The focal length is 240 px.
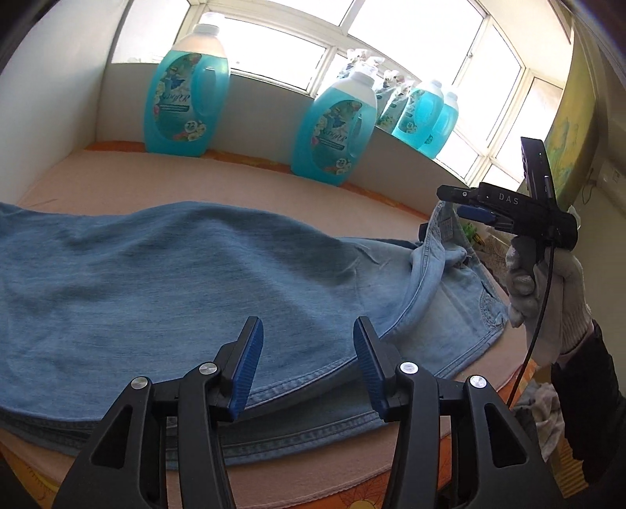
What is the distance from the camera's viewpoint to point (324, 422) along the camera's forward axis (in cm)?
13.4

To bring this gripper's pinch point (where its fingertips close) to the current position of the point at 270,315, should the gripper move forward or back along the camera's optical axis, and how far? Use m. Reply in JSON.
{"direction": "forward", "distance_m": 0.039}

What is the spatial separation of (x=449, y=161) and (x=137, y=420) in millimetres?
2155

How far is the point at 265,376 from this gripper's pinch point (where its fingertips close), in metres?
0.046

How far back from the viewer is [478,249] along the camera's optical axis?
0.814 m

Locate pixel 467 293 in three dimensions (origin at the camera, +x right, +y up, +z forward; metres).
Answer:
(0.279, -0.059, 0.349)

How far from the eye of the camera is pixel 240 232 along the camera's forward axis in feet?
0.706

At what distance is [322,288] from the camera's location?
0.710ft

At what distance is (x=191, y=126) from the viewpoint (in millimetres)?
342

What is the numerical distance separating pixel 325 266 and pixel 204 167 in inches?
11.44

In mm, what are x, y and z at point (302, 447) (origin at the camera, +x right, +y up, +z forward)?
(-3, -118, 117)

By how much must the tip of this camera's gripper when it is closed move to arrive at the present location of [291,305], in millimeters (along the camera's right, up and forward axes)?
(-13, 0, 50)

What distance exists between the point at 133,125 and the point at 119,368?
19.12 inches

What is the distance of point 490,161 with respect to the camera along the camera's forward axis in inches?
61.04

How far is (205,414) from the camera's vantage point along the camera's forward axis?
52 millimetres

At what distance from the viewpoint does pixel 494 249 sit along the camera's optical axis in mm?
974

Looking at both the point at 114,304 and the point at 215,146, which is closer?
the point at 114,304

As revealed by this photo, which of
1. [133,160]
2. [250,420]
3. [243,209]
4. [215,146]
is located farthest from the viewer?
[215,146]

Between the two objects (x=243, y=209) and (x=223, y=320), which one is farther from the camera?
(x=243, y=209)

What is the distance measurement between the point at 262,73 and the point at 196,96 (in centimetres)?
95.5

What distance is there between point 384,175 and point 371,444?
26.61 inches

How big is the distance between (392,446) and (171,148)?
0.521 metres

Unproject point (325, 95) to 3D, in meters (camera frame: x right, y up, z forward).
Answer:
(0.033, 0.313, 0.380)

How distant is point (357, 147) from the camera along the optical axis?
18.15 inches

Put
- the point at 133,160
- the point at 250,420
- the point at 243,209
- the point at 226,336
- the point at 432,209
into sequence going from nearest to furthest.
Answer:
the point at 250,420 < the point at 226,336 < the point at 243,209 < the point at 133,160 < the point at 432,209

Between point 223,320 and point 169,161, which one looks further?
point 169,161

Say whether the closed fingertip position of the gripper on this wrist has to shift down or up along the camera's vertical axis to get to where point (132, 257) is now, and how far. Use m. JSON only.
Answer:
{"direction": "up", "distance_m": 0.037}
